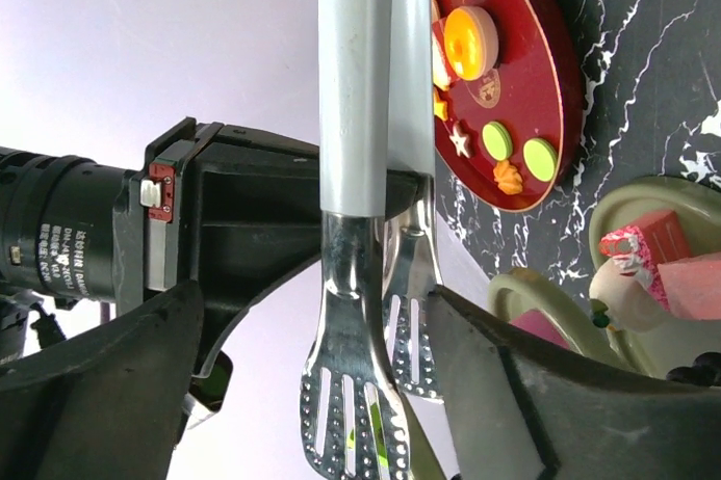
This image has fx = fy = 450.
**Question:** If this photo were cut into a left photo and a right photo, which one, left or right, would the orange donut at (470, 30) mostly fit into?
**Answer:** right

**Question:** In the picture, is moving to the pink cake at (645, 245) from the centre a move towards or away from the right edge?
**Answer:** towards

**Question:** If the robot kept only the left half of the image, would the orange donut still be visible?
**Answer:** no

**Question:** I want to add a text label beside the pink cake on its side facing the gripper. Should it go to the left or right of the pink cake?
**Answer:** left

**Question:** A scanner reads this picture one horizontal line at a time, beginning with the top line. Which of the orange donut or the pink cake does it reach first?
**Answer:** the orange donut

